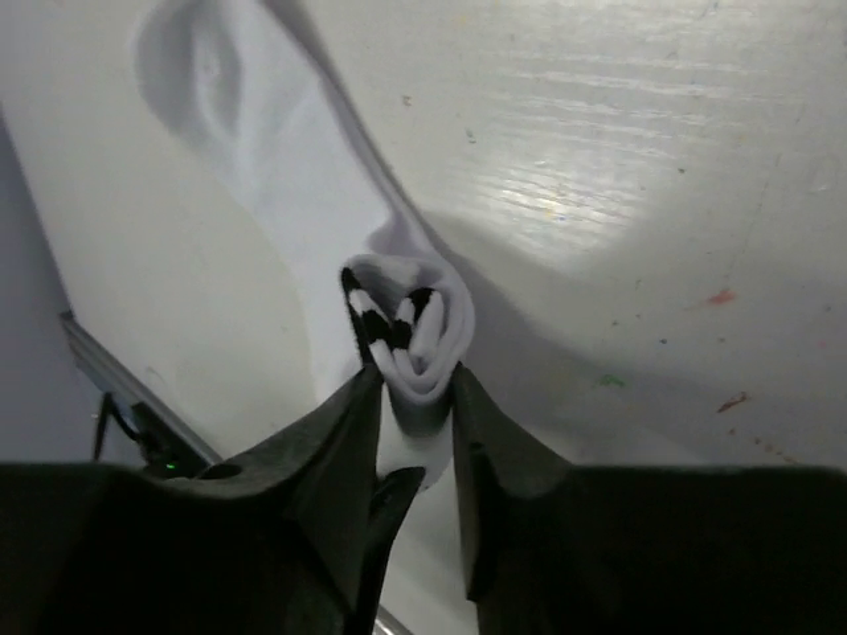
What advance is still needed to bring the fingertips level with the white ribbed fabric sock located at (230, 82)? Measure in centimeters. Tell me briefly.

11.9 centimeters from the fingertips.

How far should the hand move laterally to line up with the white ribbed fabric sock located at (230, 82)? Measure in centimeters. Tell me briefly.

That's 7.6 centimeters to the left.

